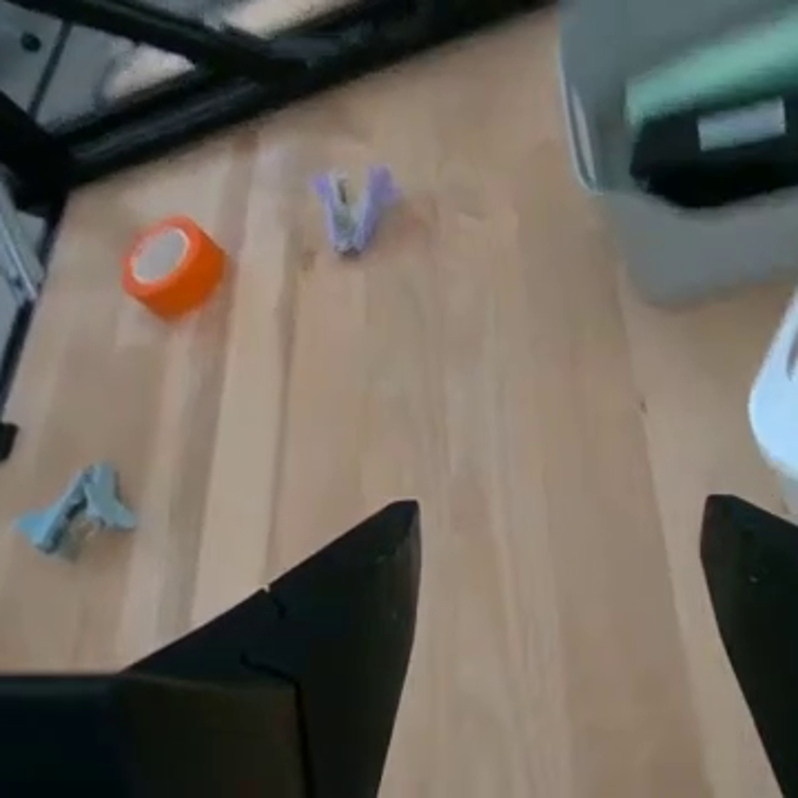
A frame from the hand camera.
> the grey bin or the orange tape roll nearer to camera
grey bin
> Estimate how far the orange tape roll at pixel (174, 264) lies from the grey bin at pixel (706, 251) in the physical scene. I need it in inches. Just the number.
12.9
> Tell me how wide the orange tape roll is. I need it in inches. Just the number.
2.3
